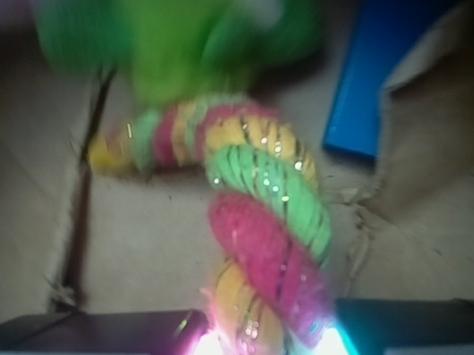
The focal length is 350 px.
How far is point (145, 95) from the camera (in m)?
0.10
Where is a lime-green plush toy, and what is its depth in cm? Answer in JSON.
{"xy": [191, 24], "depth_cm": 8.3}
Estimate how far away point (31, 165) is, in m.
0.13
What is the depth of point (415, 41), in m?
0.10
